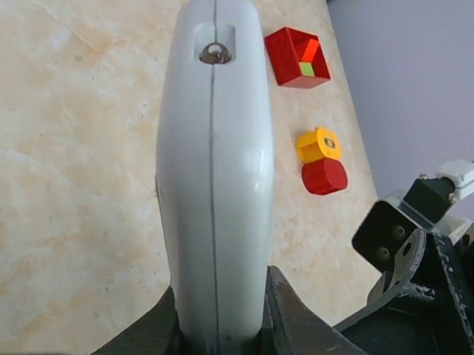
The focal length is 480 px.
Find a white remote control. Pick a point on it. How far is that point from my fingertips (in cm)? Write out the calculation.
Where the fingertips would meet: pixel (232, 277), depth ≈ 14.9 cm
White remote control: pixel (214, 160), depth ≈ 6.8 cm
Forward = object depth − fingertip depth = 6.8 − 14.9 = -8.1 cm
Right of the fingertips ≈ -0.2 cm
Down from the fingertips ≈ -2.7 cm
Distance = √(forward² + right² + down²) = √((-8.1)² + (-0.2)² + (-2.7)²) = 8.5 cm
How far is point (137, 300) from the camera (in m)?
0.345
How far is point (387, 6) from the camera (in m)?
0.831
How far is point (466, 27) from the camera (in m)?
0.757
